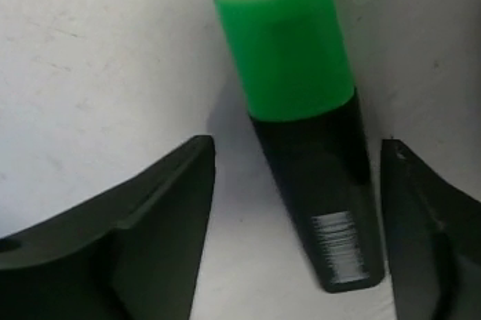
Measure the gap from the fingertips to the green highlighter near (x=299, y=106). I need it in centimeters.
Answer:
The green highlighter near (x=299, y=106) is 2.5 cm away.
